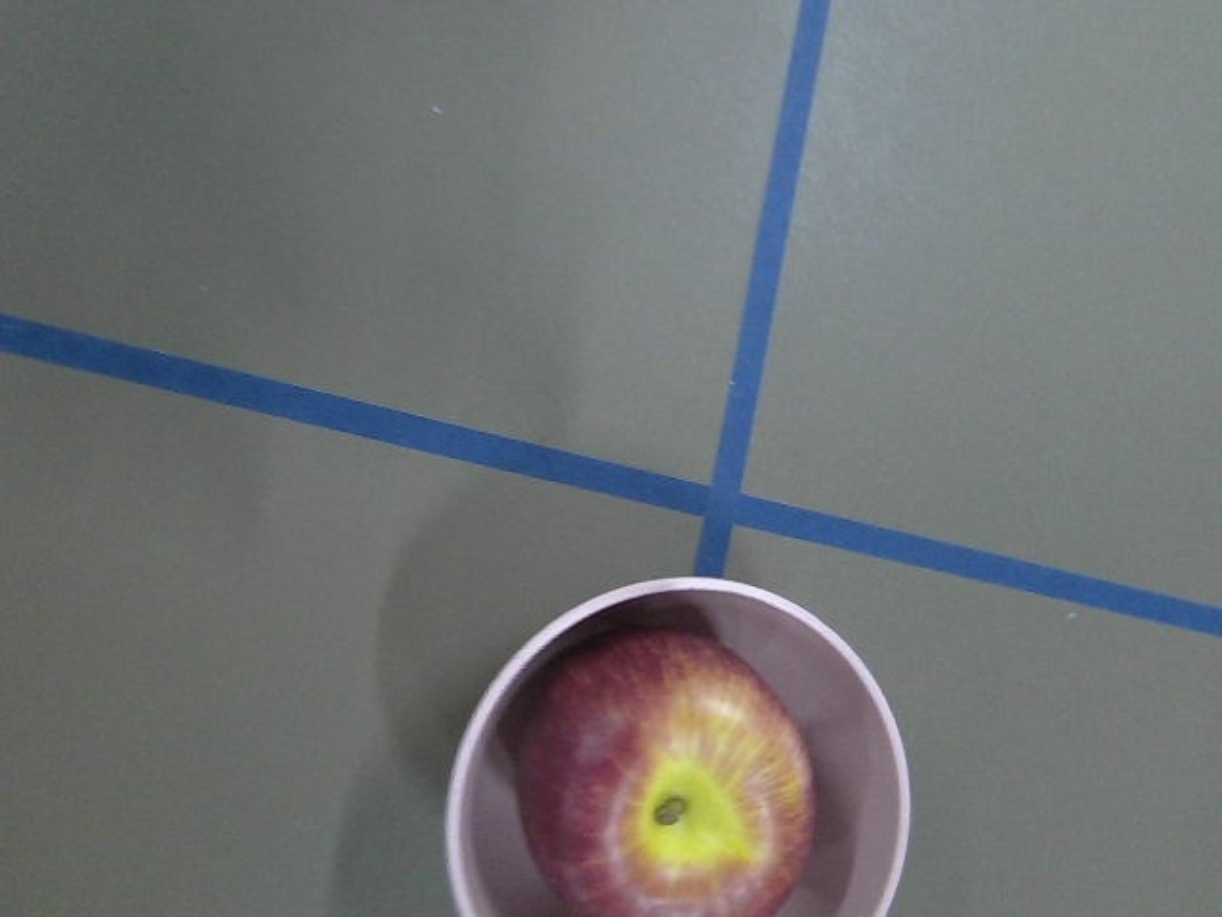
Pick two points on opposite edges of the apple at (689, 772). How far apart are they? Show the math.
True span ≈ 7.9 cm
Endpoints: (516, 772), (810, 772)
Apparent span = 810 − 516 = 294 px
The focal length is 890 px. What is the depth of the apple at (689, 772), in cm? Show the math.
Depth = focal length × true span ÷ apparent span = 890 × 7.9 ÷ 294 = 23.9 cm
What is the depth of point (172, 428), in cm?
25.4
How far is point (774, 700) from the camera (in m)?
0.246
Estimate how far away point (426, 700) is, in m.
0.266
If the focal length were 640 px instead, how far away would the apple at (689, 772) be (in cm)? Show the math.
Depth = focal length × true span ÷ apparent span = 640 × 7.9 ÷ 294 = 17.2 cm
